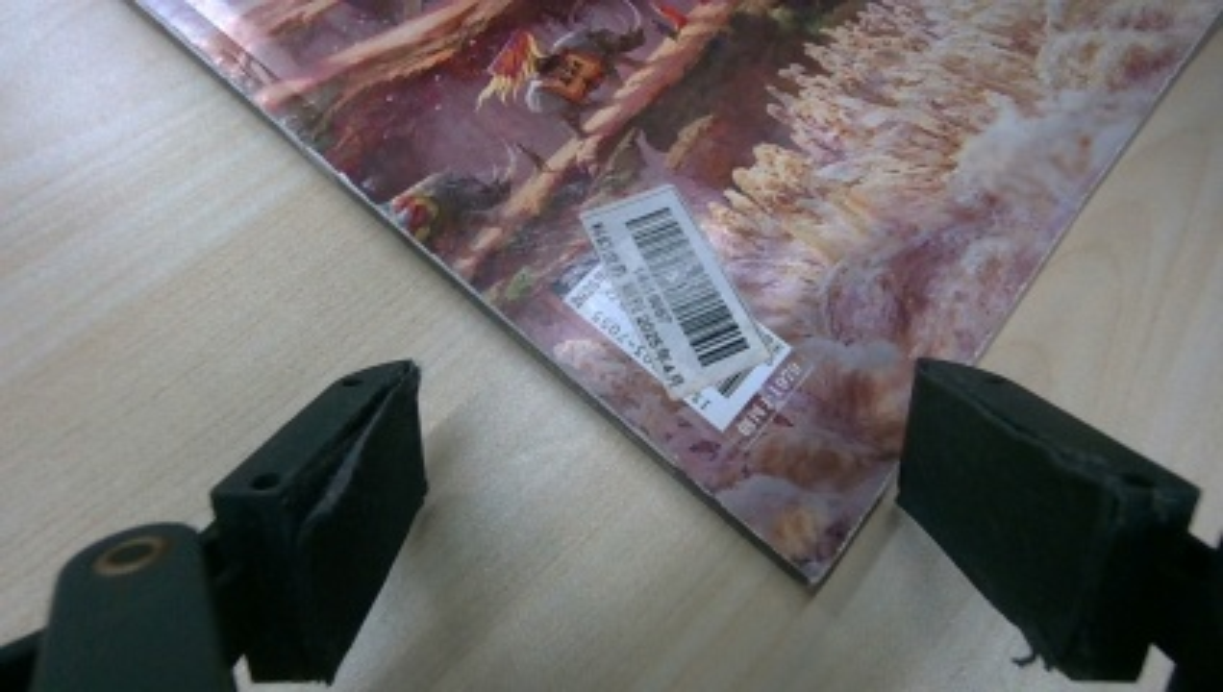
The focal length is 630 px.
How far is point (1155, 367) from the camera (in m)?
0.116
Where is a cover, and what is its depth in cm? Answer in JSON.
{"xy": [820, 165], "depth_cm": 12.5}
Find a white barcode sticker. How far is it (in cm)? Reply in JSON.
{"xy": [682, 304], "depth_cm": 11.1}
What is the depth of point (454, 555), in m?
0.100
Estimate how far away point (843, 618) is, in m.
0.097
